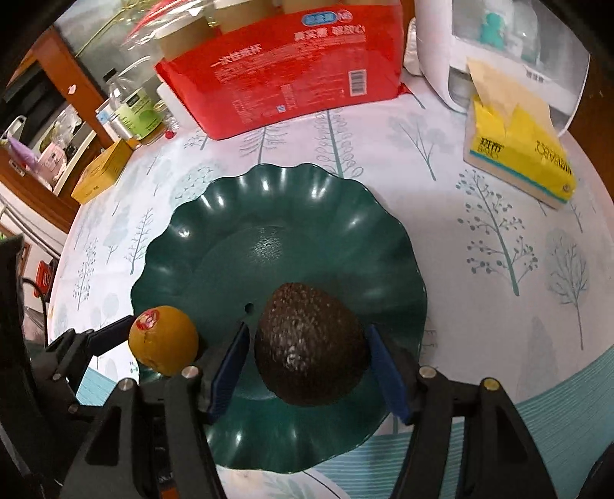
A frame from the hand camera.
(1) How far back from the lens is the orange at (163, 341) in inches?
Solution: 5.1 inches.
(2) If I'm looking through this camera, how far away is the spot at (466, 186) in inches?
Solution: 7.0 inches.
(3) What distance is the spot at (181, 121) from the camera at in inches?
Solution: 12.2 inches.
